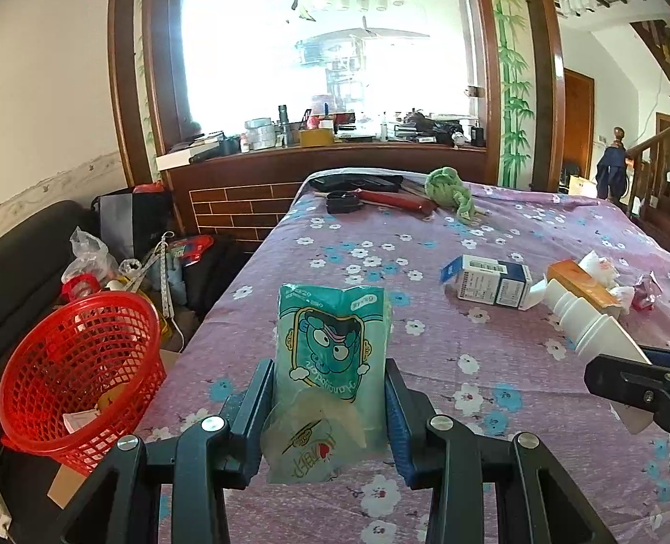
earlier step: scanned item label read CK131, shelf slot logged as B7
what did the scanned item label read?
CK131
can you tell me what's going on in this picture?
a gripper's black jaws are around a teal cartoon packet over a table with a purple flowered cloth, with boxes, white cups and a red basket nearby and a bright window behind.
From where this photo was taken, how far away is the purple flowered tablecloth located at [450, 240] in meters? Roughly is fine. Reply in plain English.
Roughly 0.41 m.
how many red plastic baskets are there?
just one
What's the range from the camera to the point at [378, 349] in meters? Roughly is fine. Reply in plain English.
I'd estimate 0.11 m.
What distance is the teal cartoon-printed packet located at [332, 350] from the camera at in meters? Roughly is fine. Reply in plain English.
Approximately 0.11 m.
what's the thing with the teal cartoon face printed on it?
it's a small plastic packet with a cartoon character on the front.
